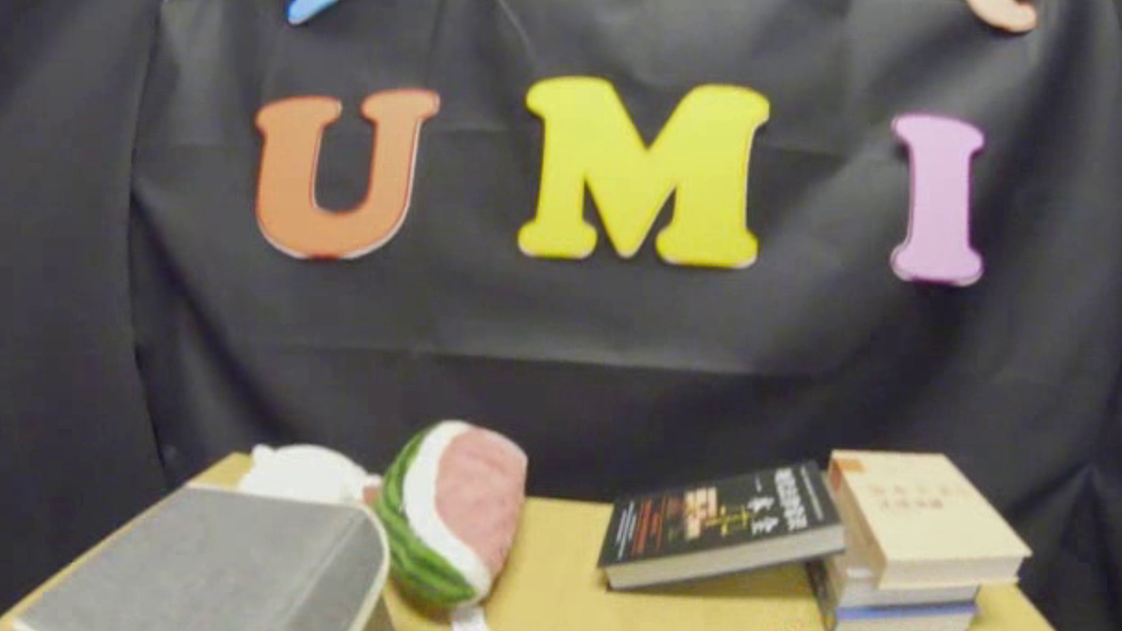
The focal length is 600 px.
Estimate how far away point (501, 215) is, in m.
0.830
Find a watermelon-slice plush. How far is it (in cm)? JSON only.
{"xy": [450, 506], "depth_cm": 54.3}
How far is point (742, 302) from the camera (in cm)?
85.9
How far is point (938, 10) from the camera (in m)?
0.717
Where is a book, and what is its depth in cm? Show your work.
Location: (753, 520)
Edge pixels: (602, 551), (832, 505)
Size in pixels = √((832 − 602)² + (551 − 505)²) = 235 px
Actual size ≈ 25.2 cm
Depth = focal length × actual size ÷ size in pixels = 600 × 25.2 ÷ 235 = 64.3 cm
